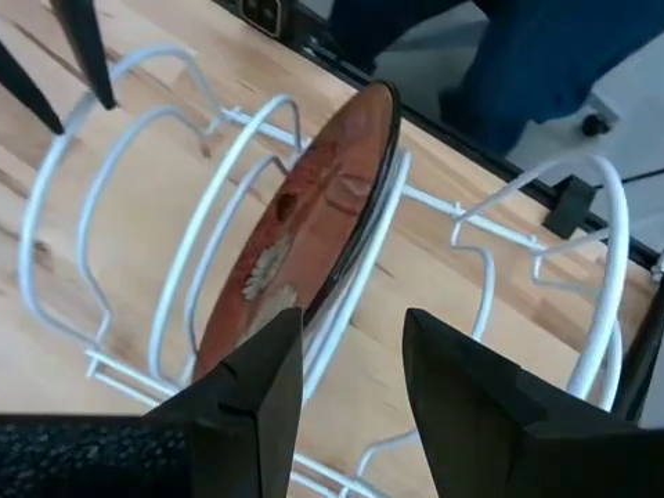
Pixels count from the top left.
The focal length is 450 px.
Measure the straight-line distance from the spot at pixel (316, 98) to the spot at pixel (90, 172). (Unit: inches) About 8.4in
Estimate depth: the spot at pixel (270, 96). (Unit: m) About 0.414m
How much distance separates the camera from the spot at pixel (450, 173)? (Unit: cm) About 41.4cm
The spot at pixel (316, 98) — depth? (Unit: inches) About 16.5in
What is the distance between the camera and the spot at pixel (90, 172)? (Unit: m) About 0.375m
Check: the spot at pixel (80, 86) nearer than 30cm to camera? No
